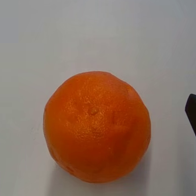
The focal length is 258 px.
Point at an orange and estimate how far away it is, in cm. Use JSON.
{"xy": [97, 126], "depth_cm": 14.8}
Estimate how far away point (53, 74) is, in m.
0.25
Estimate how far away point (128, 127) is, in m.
0.15
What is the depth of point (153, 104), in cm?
22.4
